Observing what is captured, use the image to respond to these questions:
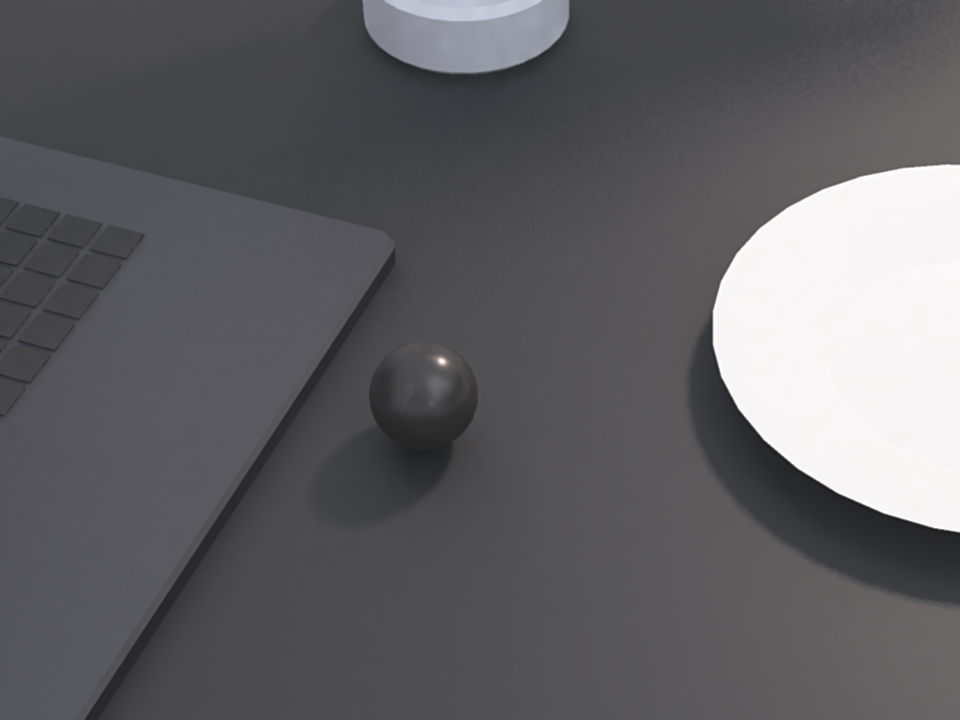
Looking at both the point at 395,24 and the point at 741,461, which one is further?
the point at 395,24

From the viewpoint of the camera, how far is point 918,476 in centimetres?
89.7

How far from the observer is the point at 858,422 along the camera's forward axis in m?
0.925

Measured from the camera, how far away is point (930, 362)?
0.949 metres

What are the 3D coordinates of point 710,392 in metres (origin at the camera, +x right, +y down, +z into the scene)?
(0.086, 0.012, 0.945)

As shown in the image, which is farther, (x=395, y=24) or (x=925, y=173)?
(x=395, y=24)

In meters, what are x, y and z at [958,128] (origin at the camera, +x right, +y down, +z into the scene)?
(0.201, -0.097, 1.061)

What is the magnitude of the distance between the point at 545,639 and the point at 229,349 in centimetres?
17.9

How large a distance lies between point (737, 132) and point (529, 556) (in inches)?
10.16

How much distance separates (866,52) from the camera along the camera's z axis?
1.102 meters

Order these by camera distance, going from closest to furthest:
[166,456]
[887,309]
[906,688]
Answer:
[906,688]
[166,456]
[887,309]

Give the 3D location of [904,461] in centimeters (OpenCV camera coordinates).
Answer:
(15.3, 3.6, 90.6)

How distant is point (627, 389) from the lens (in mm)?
947

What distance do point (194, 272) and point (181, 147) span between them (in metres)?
0.097

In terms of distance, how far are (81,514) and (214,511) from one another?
0.047 metres

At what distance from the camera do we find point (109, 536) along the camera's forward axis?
87.9 centimetres

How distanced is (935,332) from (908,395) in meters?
0.038

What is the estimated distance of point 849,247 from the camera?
98.9cm

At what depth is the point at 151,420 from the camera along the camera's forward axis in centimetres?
92.2

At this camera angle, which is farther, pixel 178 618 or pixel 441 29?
pixel 441 29

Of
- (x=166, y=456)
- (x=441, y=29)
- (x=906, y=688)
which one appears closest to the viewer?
(x=906, y=688)

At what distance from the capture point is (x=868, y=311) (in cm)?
97.1

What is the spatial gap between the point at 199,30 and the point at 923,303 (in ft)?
1.164
